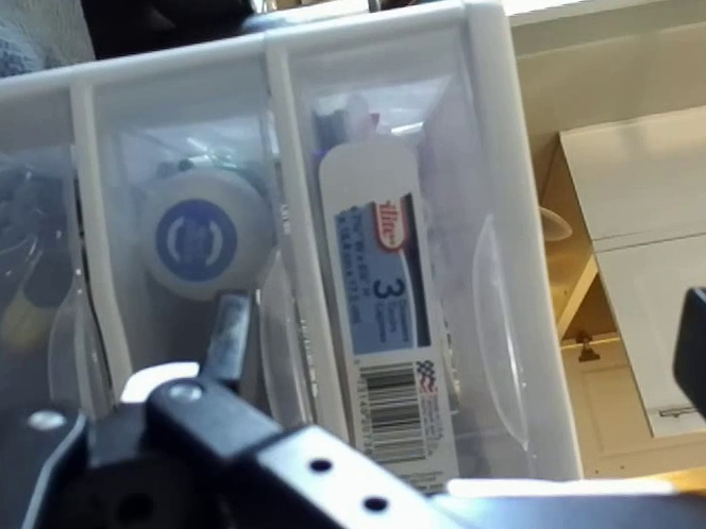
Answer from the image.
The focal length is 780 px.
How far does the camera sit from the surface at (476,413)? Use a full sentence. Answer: Along the camera's viewing axis, the surface at (476,413) is 7.9in out.
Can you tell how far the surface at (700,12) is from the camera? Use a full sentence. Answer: The surface at (700,12) appears at a camera distance of 58.8in.
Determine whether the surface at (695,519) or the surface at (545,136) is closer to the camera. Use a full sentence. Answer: Of the two, the surface at (695,519) and the surface at (545,136), the one nearest the camera is the surface at (695,519).
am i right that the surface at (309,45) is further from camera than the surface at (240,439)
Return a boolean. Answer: True
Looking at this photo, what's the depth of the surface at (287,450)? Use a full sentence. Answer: The depth of the surface at (287,450) is 3.7in.
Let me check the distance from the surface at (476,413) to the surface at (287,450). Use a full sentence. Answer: The vector from the surface at (476,413) to the surface at (287,450) has a length of 4.6in.
